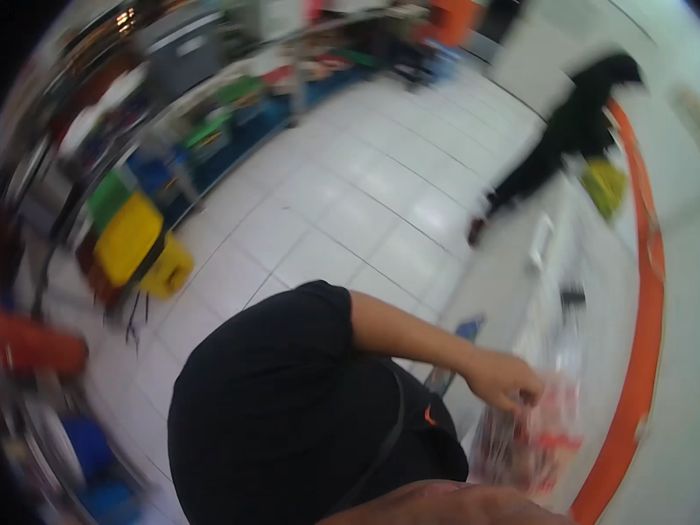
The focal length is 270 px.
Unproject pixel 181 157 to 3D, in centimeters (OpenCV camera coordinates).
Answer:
(-96.9, -59.9, 122.9)

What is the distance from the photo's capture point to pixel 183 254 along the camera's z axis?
1.362 meters

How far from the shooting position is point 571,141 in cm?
96.9

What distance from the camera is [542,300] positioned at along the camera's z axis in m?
0.695

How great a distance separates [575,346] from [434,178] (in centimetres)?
147.4

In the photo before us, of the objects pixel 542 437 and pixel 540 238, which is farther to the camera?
pixel 540 238

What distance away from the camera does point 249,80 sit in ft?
4.647

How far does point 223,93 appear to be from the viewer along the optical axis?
1244 mm

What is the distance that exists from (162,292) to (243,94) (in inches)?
52.24

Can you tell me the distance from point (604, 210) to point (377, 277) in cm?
123.0

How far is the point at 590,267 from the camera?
719 mm

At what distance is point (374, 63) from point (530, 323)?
254.2cm

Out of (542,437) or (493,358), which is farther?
(542,437)

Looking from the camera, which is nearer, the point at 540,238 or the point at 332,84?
the point at 540,238

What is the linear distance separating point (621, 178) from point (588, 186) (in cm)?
22.6

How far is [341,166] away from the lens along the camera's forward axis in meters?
1.747

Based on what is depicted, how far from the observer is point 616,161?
2.525 feet

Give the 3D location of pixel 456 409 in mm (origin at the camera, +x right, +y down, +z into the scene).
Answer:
(309, 438, 667)

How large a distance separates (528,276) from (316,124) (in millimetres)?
1742

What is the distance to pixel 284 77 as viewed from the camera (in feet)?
5.683

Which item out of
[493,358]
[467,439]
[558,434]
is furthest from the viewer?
[467,439]

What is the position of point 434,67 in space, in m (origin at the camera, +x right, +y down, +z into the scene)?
(0.794, -2.001, 2.106)

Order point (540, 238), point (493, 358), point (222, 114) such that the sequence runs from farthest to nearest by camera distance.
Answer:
point (222, 114)
point (540, 238)
point (493, 358)
